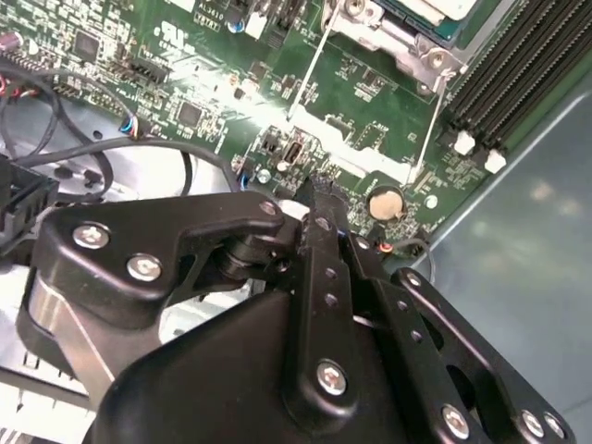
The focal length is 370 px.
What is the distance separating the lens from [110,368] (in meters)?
0.060

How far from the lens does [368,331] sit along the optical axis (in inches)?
3.54

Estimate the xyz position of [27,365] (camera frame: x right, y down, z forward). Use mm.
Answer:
(-148, 81, 200)

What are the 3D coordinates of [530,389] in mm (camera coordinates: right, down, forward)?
(59, 43, 91)

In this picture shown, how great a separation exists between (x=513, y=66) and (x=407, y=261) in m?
0.128

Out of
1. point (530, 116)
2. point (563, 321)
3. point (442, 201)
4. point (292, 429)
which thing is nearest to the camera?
point (292, 429)

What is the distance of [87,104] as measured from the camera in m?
0.200

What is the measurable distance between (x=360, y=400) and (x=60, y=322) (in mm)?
56

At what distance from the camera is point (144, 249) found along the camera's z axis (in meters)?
0.074

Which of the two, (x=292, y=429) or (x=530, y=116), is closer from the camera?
(x=292, y=429)

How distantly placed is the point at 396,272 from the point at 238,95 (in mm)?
125

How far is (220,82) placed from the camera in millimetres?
189

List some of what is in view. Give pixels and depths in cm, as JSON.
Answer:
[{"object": "silvery cpu cover", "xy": [384, 31], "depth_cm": 16.5}]

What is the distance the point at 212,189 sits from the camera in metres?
0.242

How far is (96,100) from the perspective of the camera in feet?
0.651

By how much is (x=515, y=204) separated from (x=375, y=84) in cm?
10.3

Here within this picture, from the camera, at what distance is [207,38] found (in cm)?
17.7
